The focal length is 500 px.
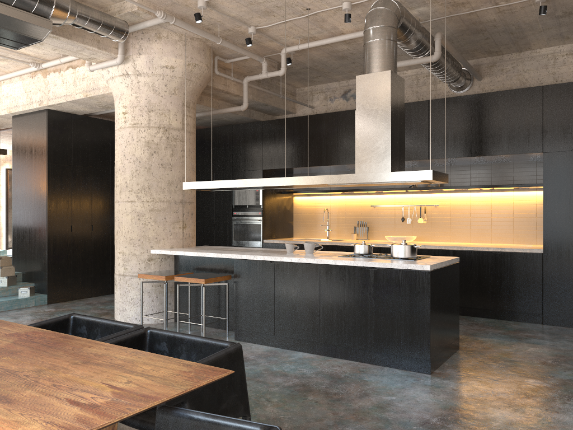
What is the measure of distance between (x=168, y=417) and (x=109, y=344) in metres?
0.81

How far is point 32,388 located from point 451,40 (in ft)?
22.0

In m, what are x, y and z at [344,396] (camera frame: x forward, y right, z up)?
(3.79, 0.44, -1.38)

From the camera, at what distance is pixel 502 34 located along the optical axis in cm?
663

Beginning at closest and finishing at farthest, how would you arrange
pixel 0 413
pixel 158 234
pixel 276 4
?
pixel 0 413 → pixel 276 4 → pixel 158 234

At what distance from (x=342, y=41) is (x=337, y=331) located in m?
4.14

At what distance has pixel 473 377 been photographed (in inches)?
166

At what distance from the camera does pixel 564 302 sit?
6132 millimetres

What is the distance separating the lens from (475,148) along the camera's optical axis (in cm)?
671

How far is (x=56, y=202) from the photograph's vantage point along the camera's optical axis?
7.78 m

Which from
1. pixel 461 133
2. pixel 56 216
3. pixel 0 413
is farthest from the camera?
pixel 56 216

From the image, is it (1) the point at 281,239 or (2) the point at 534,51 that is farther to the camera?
(1) the point at 281,239

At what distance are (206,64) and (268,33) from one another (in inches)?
36.0

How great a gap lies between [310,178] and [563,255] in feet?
11.3

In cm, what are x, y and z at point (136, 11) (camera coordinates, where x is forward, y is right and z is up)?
(555, -167, 228)

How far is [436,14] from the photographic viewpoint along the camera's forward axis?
5978 mm

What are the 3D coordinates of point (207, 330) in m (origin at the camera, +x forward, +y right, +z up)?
(5.97, -0.95, -1.38)

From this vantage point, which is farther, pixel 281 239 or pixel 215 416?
pixel 281 239

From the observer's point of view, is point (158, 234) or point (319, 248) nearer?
point (158, 234)

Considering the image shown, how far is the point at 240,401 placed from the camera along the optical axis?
8.18ft

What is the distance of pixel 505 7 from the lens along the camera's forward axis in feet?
18.9

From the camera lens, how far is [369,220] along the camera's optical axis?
864 cm

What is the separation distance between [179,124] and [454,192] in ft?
14.3
